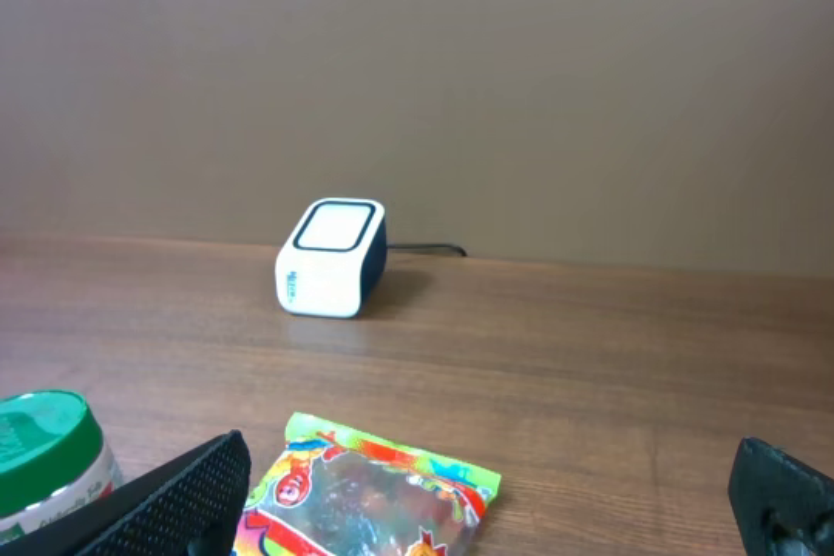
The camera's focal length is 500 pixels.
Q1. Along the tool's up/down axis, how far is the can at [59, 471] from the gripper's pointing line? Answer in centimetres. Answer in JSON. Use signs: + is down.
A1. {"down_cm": 11.3}

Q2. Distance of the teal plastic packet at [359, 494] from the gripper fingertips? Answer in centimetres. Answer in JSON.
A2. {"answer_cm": 19.1}

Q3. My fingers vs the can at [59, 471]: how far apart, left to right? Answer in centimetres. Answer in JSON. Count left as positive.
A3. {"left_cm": 20.6}

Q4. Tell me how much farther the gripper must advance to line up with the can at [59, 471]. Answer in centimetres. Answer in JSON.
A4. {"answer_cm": 10.4}

